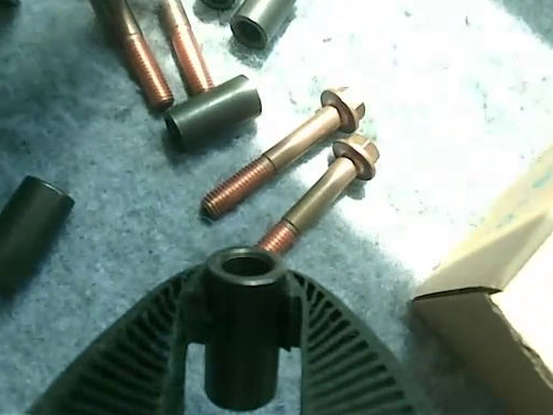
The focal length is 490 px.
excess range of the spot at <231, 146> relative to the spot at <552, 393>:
4.9 cm
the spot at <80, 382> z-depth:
8.3 cm
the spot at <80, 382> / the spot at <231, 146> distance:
12.2 cm
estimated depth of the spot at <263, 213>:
18.7 cm
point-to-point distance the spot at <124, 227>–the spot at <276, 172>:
5.9 cm
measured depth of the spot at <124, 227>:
17.5 cm
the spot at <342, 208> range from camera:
19.4 cm
